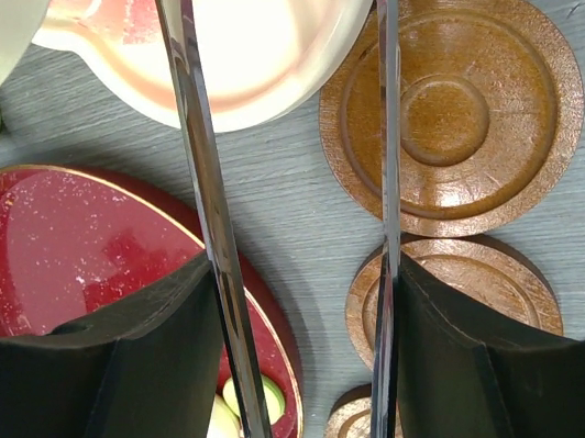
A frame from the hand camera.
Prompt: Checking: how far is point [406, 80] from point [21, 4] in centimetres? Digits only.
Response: 14.7

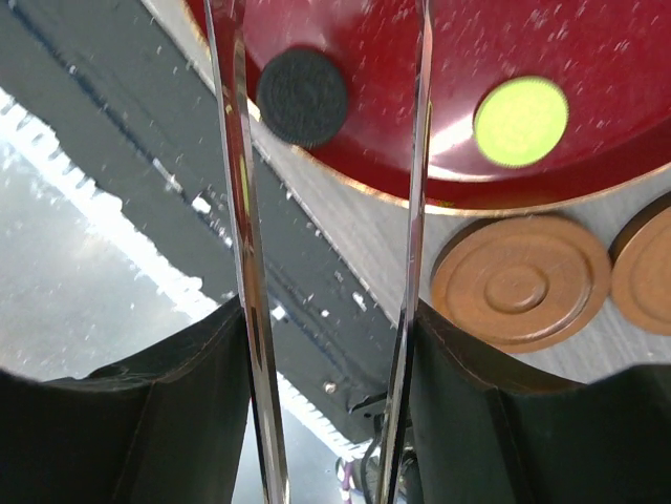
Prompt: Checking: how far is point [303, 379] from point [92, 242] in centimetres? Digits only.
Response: 18.8

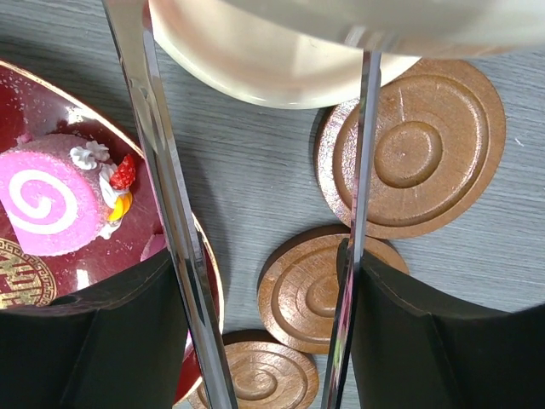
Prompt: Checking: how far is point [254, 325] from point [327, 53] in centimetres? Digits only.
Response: 19.5

